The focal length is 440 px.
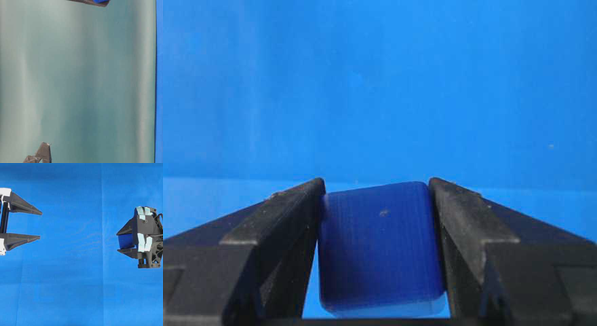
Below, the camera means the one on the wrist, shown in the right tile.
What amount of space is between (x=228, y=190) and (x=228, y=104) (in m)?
0.071

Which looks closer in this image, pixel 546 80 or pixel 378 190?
pixel 378 190

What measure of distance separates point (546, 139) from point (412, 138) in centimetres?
12.0

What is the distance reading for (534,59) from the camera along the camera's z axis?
39.4 centimetres

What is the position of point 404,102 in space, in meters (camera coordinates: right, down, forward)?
(0.023, -0.057, 0.381)

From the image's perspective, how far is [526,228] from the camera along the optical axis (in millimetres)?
97

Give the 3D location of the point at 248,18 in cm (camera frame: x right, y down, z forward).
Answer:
(-11.0, -12.9, 37.7)

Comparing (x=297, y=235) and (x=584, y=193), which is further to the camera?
(x=584, y=193)

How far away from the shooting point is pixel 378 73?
1.254 feet

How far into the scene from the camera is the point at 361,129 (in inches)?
14.80

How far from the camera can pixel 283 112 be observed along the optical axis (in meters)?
0.371

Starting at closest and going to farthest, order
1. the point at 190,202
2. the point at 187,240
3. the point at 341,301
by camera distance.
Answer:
the point at 187,240 → the point at 341,301 → the point at 190,202

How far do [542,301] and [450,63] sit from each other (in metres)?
0.333

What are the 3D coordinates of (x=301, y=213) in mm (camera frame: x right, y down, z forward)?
(-23, 14, 133)

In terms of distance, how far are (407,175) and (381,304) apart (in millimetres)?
260

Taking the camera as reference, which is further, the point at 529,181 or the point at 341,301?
the point at 529,181

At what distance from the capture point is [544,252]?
0.271ft

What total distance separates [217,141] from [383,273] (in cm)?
27.9

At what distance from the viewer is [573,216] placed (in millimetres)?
384

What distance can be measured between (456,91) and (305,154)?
0.142 meters

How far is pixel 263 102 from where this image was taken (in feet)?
1.216

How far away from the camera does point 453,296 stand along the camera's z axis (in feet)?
0.399

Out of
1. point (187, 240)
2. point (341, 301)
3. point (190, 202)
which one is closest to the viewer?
point (187, 240)
